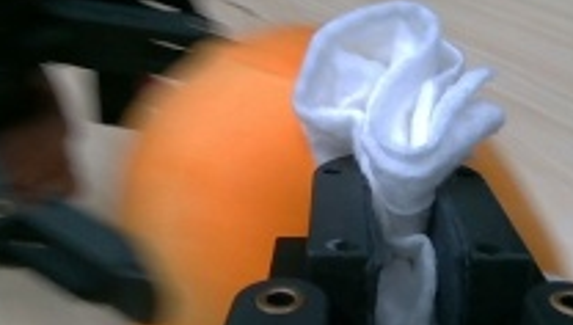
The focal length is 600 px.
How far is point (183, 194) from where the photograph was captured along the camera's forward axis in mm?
114

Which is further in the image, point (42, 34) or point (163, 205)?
point (42, 34)

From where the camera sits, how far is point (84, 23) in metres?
0.186

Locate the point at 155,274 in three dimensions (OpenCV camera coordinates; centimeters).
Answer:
(-2.5, 2.2, 12.0)

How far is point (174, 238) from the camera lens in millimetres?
114

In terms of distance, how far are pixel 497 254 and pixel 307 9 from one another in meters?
0.365

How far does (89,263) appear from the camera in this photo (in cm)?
13.7

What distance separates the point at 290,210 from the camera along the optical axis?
110 millimetres

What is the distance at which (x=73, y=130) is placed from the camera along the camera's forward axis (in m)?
0.216

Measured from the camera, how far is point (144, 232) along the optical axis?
12.7 centimetres

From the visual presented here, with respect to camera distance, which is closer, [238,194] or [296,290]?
[296,290]

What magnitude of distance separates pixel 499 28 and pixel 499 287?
31.0 cm

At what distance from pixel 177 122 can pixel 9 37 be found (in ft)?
0.280

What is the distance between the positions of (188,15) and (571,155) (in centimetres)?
18.1

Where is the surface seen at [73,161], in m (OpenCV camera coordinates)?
(-0.077, -0.001, 0.222)

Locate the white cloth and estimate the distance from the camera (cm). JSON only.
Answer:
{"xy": [398, 111], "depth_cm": 9.6}

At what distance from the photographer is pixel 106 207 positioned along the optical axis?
1.046ft

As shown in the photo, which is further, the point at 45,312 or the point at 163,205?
the point at 45,312
